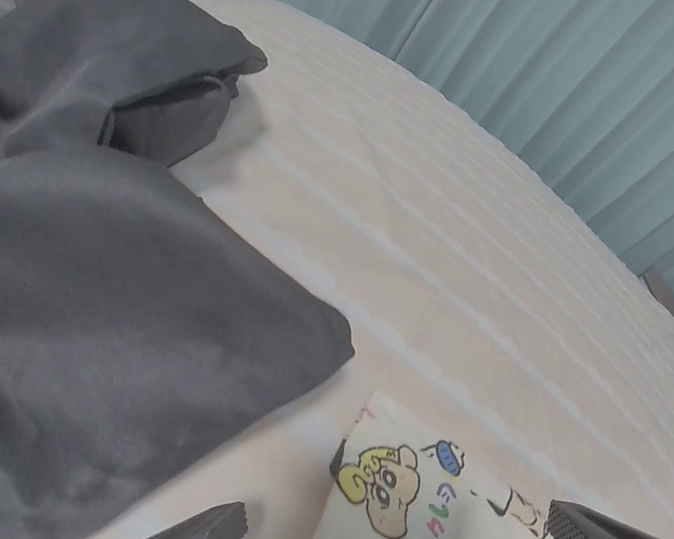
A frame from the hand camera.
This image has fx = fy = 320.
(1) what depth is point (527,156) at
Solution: 41.5 inches
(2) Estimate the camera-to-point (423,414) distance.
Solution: 6.3 inches
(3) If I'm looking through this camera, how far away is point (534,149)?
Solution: 40.4 inches
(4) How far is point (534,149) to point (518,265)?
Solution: 37.5 inches
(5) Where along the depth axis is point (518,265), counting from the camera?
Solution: 13.4 inches
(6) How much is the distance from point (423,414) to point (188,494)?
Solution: 4.8 inches
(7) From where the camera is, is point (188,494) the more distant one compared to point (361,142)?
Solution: no
